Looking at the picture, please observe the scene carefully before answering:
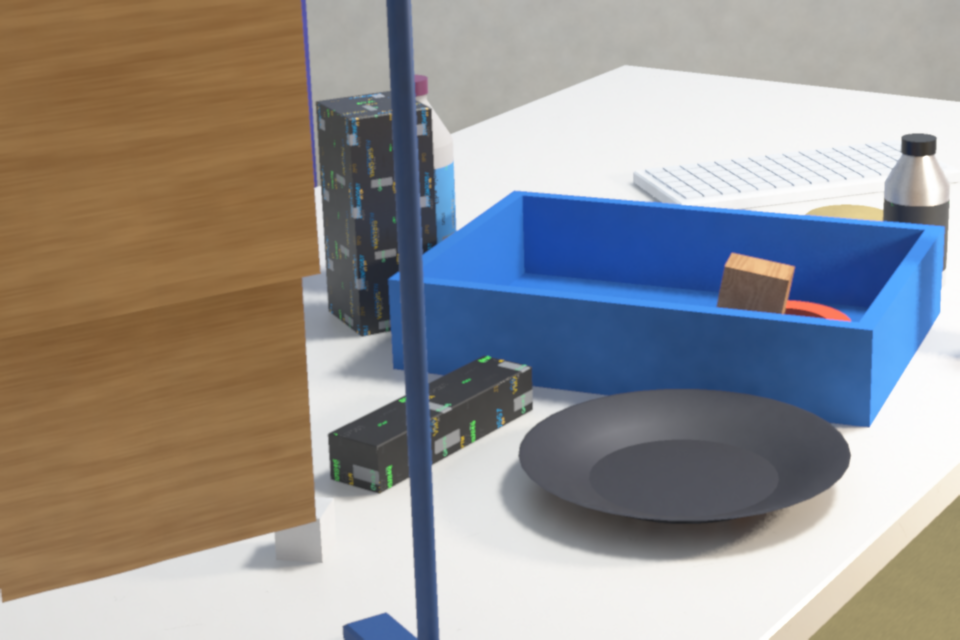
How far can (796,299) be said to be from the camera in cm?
173.4

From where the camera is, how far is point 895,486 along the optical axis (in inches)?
54.38

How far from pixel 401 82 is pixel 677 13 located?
3.380 meters

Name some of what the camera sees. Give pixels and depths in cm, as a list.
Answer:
- block (309,536): 129.6 cm

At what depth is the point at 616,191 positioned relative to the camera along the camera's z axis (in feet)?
6.805

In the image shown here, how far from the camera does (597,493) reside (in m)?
1.377

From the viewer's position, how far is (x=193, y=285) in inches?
38.89

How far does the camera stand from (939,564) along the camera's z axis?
3.143 metres

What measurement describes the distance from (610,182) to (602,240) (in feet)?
1.075

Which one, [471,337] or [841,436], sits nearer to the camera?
[841,436]

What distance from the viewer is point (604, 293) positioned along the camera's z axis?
1768mm

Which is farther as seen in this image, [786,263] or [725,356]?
[786,263]

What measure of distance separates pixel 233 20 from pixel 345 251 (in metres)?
0.733

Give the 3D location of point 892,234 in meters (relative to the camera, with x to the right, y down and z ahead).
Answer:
(0.338, -0.070, 1.682)

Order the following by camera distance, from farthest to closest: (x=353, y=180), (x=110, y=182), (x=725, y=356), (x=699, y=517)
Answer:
(x=353, y=180) > (x=725, y=356) > (x=699, y=517) > (x=110, y=182)

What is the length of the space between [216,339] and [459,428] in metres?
0.450

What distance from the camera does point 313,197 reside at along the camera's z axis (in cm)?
100.8

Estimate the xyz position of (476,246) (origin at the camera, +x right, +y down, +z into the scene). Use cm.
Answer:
(-0.3, -6.2, 171.9)
